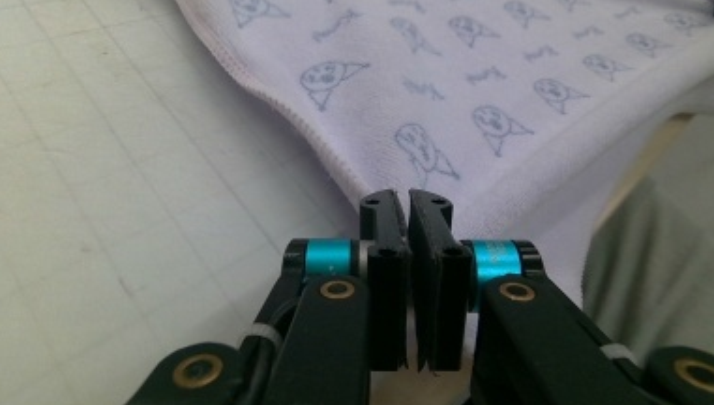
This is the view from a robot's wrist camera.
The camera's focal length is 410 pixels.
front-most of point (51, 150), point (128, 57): point (51, 150)
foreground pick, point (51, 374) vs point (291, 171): point (51, 374)
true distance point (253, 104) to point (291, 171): 3.6 centimetres
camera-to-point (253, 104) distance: 16.2 centimetres
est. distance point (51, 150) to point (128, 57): 5.2 centimetres
